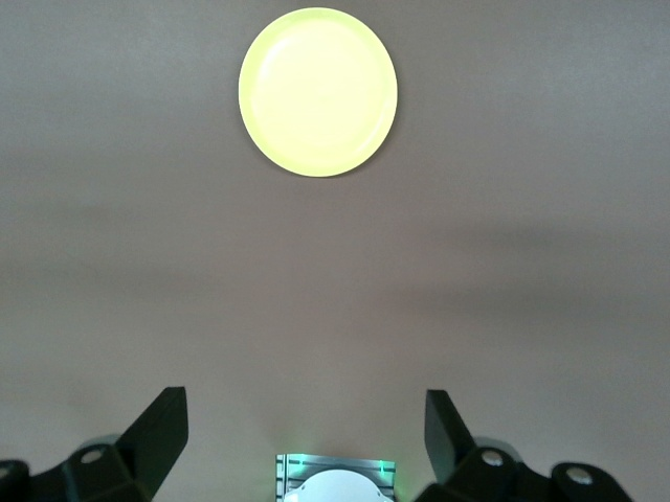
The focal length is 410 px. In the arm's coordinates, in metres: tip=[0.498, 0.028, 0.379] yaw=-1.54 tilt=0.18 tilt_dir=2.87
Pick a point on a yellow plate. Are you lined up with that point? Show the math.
Yellow plate: at (317, 75)
Spot straight below the gripper: (342, 215)
Error right in the image ≈ -0.028 m
Error up in the image ≈ 0.169 m
Image right, in the arm's axes = (cos(yaw), sin(yaw)) = (cos(-1.54), sin(-1.54)) = (0.031, -1.000)
Image up, in the arm's axes = (-sin(yaw), cos(yaw)) = (1.000, 0.031)
Move = error right · image right + error up · image up = -0.028 · (0.031, -1.000) + 0.169 · (1.000, 0.031) = (0.168, 0.033) m
Goal = tip + move = (0.498, 0.028) + (0.168, 0.033) = (0.666, 0.061) m
Length of the move = √(0.168² + 0.033²) = 0.171 m
Lined up (within 0.02 m)? 0.171 ≥ 0.02, so no
